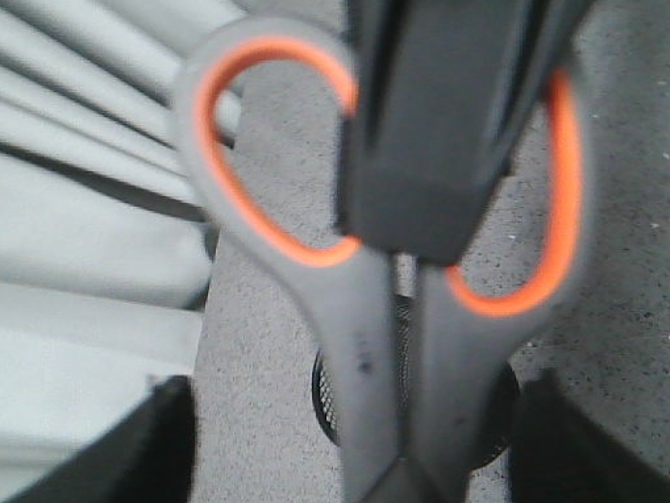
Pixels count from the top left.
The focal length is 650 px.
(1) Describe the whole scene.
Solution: Grey-handled scissors with orange inner rims are held up close to the camera by a dark gripper. Behind them is a speckled grey surface with a dark, round mesh-like object on it. Folds of white fabric fill the left side.
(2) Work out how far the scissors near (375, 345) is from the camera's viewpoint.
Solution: 10.3 centimeters.
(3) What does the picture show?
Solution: A black gripper holds a pair of grey and orange scissors above a speckled grey surface, with white fabric to the left.
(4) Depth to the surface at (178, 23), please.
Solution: 67.2 centimeters.
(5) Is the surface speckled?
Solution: Yes, it is speckled.
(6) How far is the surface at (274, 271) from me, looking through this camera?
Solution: 10.3 centimeters.
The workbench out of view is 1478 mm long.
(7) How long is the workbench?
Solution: 1478 mm
